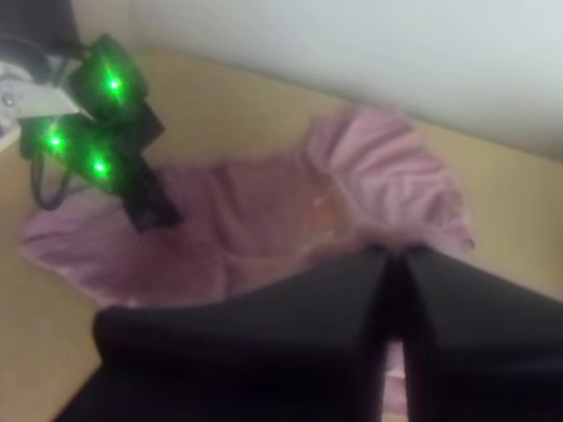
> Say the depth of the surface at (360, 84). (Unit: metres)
It's 0.783 m away.
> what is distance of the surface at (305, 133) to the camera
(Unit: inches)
Its depth is about 24.1 in.
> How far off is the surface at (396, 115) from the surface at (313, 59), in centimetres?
28.6 cm
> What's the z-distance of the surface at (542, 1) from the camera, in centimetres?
47.1 cm.
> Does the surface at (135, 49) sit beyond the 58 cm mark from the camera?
yes
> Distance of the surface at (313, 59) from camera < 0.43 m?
no
